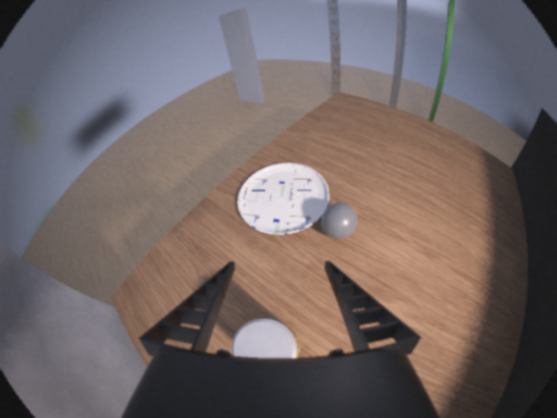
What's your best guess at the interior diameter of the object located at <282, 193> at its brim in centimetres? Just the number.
19.7
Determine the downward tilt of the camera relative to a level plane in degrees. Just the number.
52
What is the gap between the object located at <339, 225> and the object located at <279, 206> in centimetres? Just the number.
1.0
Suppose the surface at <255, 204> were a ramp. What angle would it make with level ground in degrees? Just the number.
0
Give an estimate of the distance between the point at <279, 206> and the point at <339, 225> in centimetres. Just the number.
15.2
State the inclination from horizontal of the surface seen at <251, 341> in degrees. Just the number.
0
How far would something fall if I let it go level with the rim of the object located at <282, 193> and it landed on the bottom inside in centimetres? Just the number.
1.2
